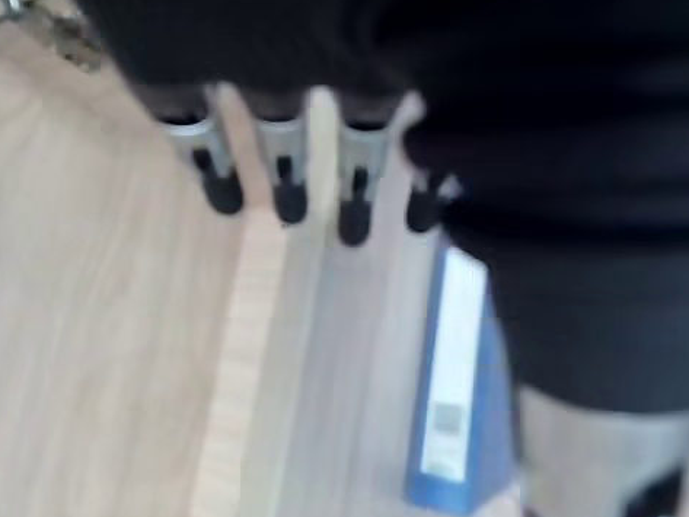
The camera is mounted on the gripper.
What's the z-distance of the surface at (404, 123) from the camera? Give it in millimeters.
131 millimeters.
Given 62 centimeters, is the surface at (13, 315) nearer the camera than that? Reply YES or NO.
YES.
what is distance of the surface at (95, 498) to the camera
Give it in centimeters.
46.4 centimeters.
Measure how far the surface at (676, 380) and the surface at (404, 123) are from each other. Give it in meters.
0.099 meters.
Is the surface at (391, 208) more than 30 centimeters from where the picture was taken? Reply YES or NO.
NO.
